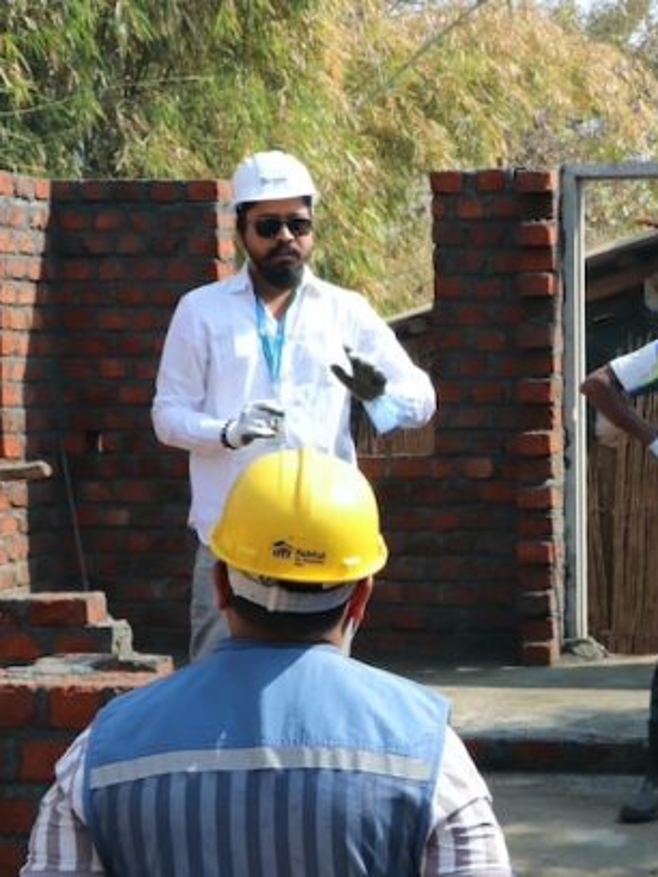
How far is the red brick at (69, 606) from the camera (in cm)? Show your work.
Edges: (30, 610), (107, 608)
True size ≈ 25.1 cm
Size in the image = sqrt((107 - 30)^2 + (610 - 608)^2) = 77 px
Focal length ≈ 2150 px
Distance from the camera = focal length * true size / size in the image = 2150 * 25.1 / 77 = 700.8 cm
